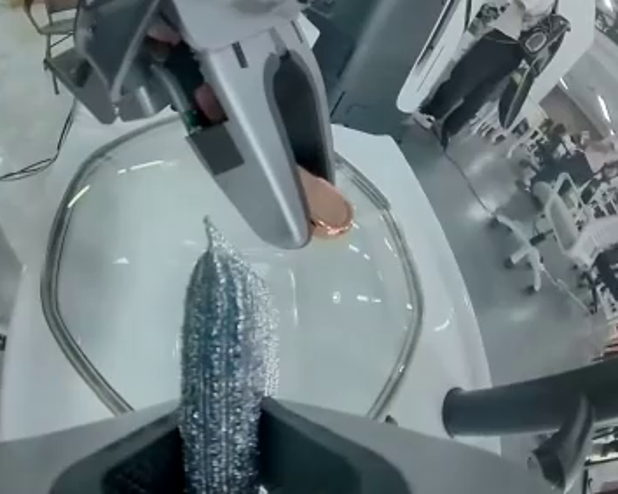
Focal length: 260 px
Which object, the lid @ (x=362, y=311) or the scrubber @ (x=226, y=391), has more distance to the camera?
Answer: The lid is more distant.
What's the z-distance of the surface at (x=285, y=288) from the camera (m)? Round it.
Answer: Roughly 0.20 m from the viewpoint.
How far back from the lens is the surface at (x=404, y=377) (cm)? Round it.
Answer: 20 cm or so.
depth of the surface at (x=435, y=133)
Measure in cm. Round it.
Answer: About 197 cm.
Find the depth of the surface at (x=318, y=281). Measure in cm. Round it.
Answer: Roughly 22 cm.
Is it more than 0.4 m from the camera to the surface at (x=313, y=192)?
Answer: no
